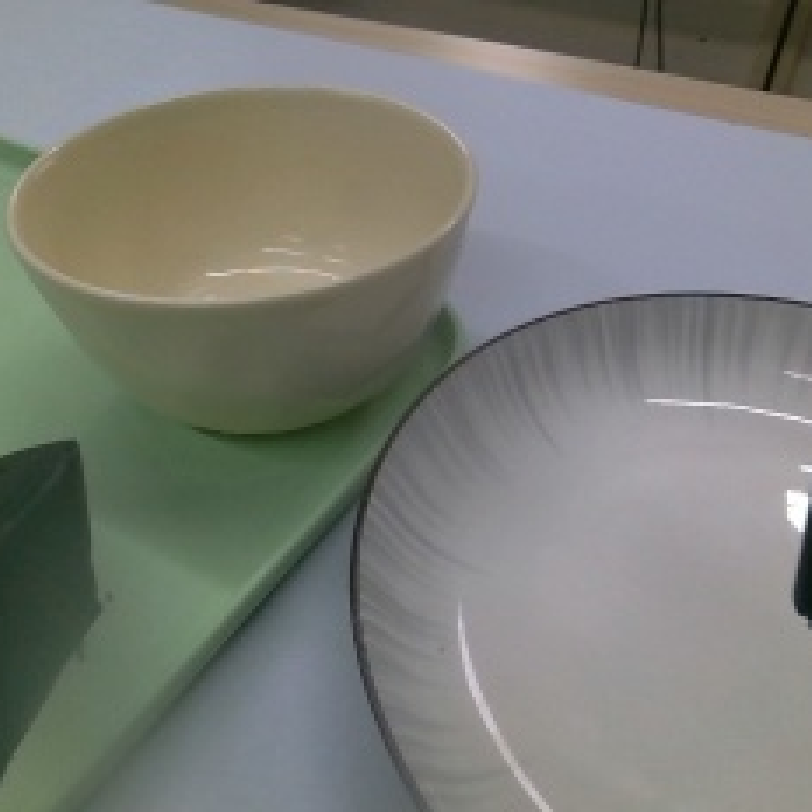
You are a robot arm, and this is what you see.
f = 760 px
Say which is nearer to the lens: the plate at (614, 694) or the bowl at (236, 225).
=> the plate
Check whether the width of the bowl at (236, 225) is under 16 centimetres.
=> Yes
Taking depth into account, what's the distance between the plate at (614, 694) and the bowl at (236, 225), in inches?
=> My estimate is 7.3 inches.
